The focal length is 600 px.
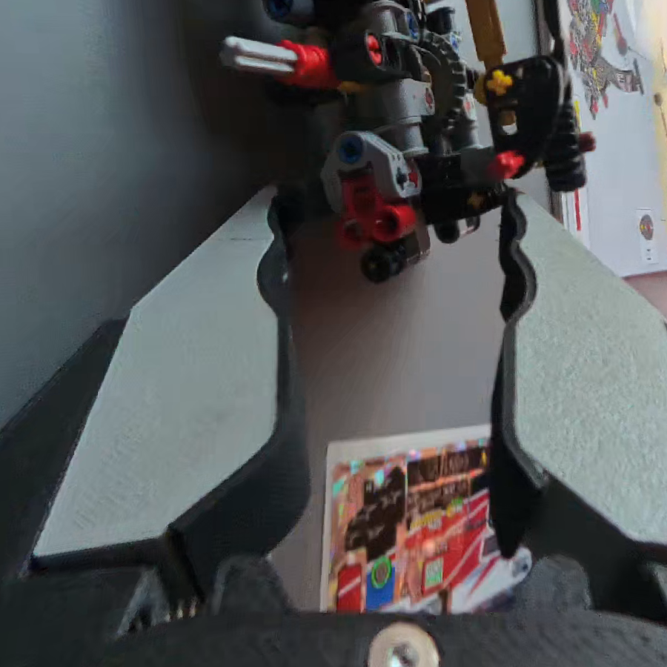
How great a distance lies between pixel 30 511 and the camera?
0.239 ft

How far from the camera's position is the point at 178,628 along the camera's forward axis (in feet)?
0.19

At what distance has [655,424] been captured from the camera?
7.4cm

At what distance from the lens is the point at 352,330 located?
17.1 centimetres

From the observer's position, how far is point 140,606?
65 millimetres

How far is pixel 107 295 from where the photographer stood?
0.12 meters

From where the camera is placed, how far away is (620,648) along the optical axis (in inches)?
2.07

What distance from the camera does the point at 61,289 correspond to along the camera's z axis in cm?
11.8
